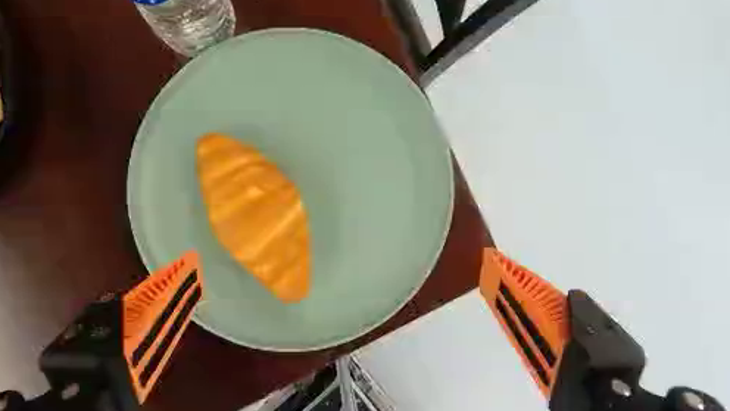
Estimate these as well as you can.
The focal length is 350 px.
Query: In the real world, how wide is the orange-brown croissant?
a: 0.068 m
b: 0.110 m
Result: a: 0.068 m
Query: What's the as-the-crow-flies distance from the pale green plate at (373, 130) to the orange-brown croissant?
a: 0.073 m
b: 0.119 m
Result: b: 0.119 m
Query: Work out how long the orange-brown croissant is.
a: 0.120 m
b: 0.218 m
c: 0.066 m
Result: a: 0.120 m
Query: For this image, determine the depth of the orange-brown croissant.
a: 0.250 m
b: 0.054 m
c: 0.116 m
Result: a: 0.250 m
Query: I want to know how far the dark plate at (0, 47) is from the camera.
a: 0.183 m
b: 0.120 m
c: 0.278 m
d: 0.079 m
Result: c: 0.278 m
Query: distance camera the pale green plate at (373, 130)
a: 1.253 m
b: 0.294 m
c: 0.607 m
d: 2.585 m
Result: b: 0.294 m
